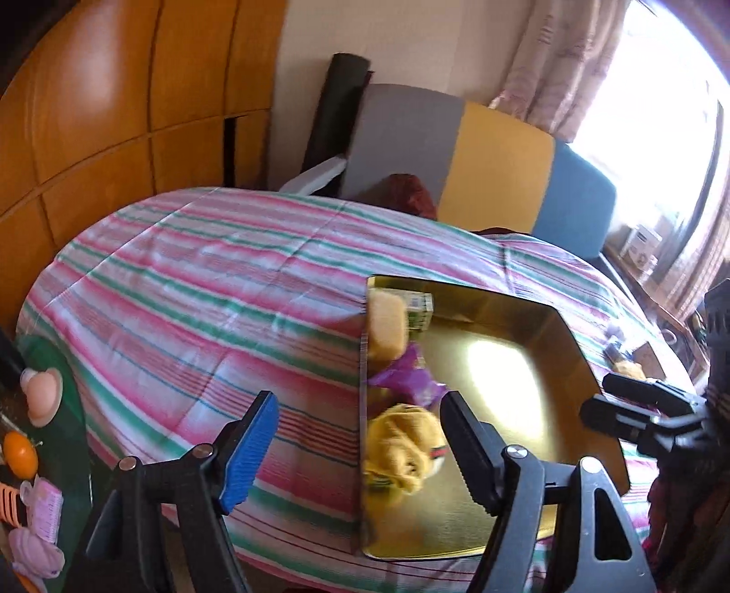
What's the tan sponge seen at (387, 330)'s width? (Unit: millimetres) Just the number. 38
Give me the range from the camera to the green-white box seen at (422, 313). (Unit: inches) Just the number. 11.7
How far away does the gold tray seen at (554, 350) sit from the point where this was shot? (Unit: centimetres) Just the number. 32.0
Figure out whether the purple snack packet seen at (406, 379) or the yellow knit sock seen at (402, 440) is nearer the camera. yellow knit sock
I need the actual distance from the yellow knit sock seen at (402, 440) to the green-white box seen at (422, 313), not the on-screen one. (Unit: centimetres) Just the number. 15.6
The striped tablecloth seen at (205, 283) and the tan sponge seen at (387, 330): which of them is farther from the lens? striped tablecloth
